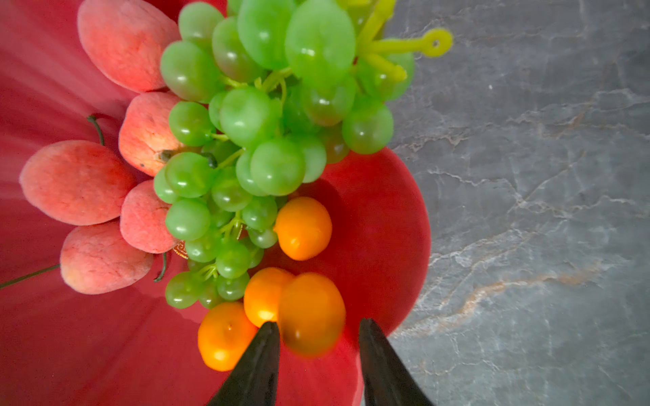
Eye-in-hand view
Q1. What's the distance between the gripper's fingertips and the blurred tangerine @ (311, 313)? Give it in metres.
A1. 0.009 m

